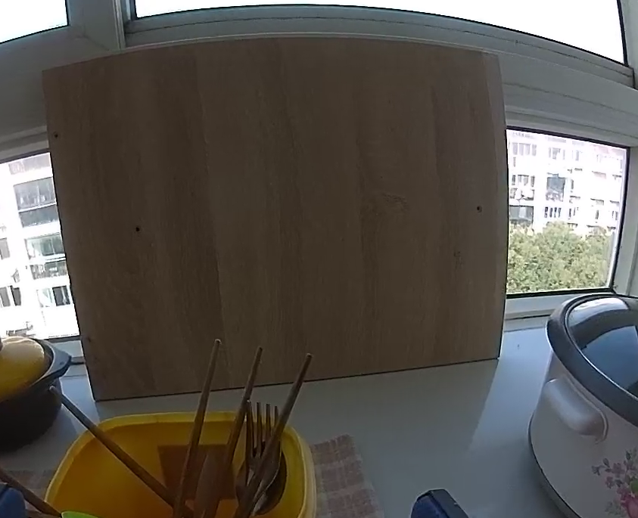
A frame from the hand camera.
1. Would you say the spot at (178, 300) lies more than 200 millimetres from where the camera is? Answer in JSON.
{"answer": true}
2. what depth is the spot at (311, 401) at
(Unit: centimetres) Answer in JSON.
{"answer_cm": 52.9}
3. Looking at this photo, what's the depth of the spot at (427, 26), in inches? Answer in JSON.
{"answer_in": 23.5}
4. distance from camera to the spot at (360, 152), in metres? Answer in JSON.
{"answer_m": 0.531}
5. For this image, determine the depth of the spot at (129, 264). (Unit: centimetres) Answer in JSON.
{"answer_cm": 49.4}
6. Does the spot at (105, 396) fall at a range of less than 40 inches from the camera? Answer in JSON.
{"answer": true}
